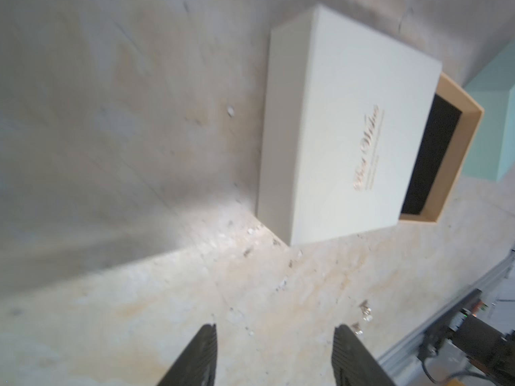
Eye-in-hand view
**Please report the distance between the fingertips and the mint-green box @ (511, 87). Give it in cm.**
The fingertips are 25 centimetres from the mint-green box.

